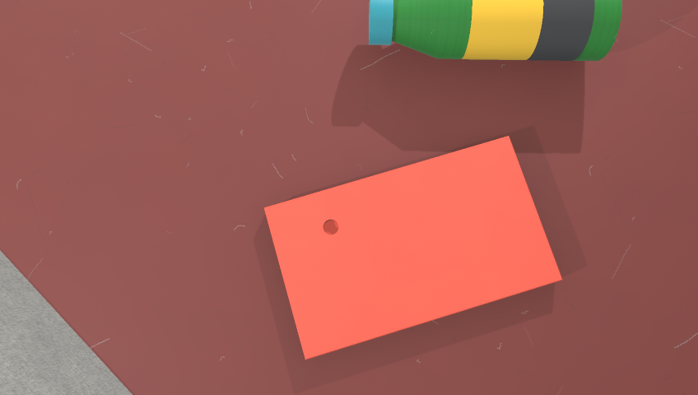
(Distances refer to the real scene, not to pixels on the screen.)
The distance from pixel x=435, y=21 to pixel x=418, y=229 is 11.6 cm.
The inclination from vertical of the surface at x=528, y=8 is 75 deg.
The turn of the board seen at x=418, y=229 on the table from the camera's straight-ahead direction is 74 deg.
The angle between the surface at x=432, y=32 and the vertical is 37 deg.
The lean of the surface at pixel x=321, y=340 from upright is 90 deg.
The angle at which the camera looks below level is 80 deg.
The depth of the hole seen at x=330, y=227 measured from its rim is 0.4 cm.
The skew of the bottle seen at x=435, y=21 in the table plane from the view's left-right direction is 1 deg.
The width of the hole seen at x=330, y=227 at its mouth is 0.9 cm.
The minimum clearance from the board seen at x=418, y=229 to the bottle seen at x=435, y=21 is 4.6 cm.
